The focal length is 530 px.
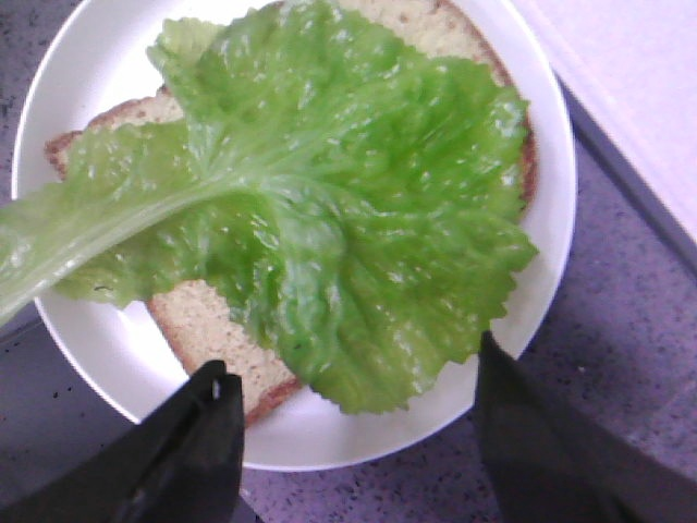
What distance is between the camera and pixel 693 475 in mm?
196

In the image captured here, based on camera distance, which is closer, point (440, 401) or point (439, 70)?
point (439, 70)

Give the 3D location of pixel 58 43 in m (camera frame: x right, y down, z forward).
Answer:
(-0.095, -0.068, 0.179)

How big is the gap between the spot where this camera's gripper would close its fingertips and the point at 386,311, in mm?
39

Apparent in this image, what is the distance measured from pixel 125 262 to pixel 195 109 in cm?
5.0

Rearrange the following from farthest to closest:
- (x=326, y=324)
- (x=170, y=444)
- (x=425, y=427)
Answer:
(x=425, y=427) → (x=326, y=324) → (x=170, y=444)

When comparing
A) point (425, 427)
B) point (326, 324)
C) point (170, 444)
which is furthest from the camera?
point (425, 427)

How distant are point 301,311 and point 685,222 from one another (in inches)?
5.50

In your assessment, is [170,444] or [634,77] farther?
[634,77]

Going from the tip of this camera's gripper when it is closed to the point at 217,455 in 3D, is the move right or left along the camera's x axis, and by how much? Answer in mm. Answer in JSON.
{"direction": "left", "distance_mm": 26}

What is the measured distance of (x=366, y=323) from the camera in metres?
0.150

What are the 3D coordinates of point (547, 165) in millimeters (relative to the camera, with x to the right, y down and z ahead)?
(67, -28, 178)

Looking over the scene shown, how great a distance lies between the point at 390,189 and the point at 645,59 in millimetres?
109

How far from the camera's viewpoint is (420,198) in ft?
0.514

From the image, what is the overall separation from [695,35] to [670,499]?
0.185m

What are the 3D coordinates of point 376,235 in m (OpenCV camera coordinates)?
(0.009, -0.004, 0.154)

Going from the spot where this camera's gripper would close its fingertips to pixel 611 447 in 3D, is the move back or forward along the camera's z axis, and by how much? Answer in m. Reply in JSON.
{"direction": "back", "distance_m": 0.040}

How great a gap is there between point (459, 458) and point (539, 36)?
0.504 feet

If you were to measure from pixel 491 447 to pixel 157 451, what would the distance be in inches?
2.44

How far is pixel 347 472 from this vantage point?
19.8cm

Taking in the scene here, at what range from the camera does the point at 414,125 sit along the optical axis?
15.5 centimetres

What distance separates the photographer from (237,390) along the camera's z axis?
0.372 ft

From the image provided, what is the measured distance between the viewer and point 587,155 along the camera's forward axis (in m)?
0.197

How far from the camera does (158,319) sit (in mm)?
180

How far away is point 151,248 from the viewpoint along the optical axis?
16.4 cm

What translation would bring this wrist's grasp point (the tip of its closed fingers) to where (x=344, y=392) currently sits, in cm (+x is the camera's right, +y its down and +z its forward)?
(-0.3, 0.7, 3.0)

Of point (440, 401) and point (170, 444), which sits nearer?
point (170, 444)
